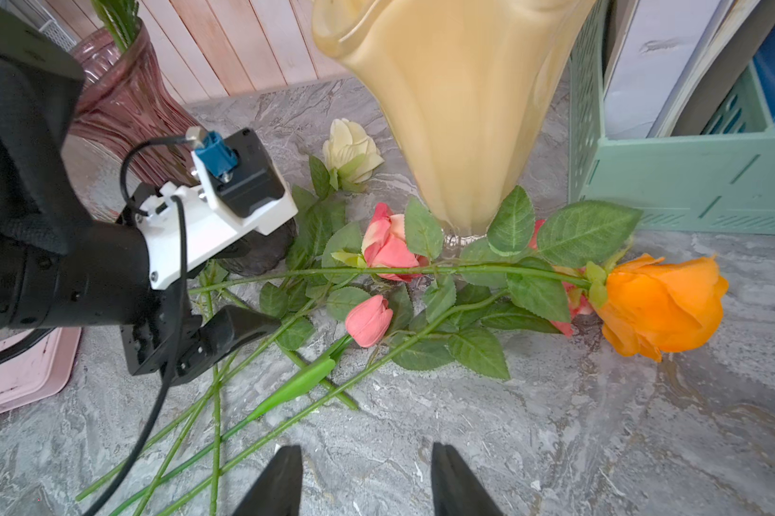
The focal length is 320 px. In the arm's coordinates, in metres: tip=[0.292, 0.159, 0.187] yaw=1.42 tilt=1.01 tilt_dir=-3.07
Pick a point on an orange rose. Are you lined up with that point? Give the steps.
Orange rose: at (660, 304)
Going straight down, the gripper lands at: (445, 468)
Error right in the image ≈ 0.145 m
Error up in the image ≈ 0.083 m
Image right, in the arm's axes = (cos(yaw), sin(yaw)) = (cos(1.42), sin(1.42)) = (0.150, 0.989)
Image up, in the arm's axes = (-sin(yaw), cos(yaw)) = (-0.989, 0.150)
Move = error right × image right + error up × image up = 0.145 × (0.150, 0.989) + 0.083 × (-0.989, 0.150) = (-0.060, 0.156) m
New position = tip + move = (0.292, 0.159) + (-0.060, 0.156) = (0.232, 0.315) m
Distance to move = √((-0.060)² + 0.156²) = 0.167 m
Lined up (within 0.02 m)? 0.167 ≥ 0.02, so no
